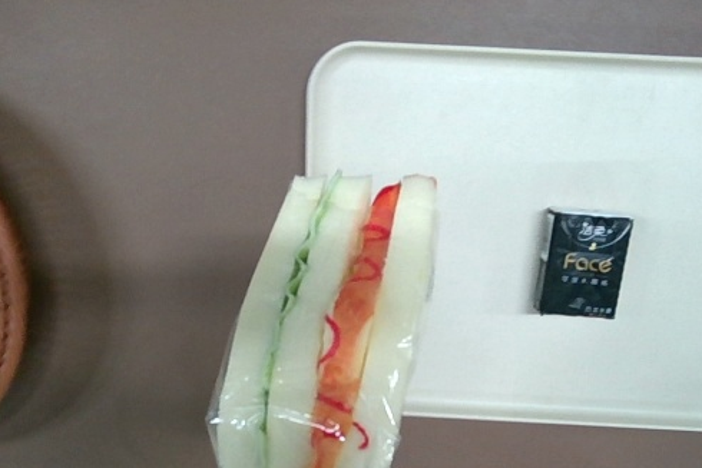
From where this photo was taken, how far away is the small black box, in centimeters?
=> About 38.0 centimetres.
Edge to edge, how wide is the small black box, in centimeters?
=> About 5.5 centimetres.
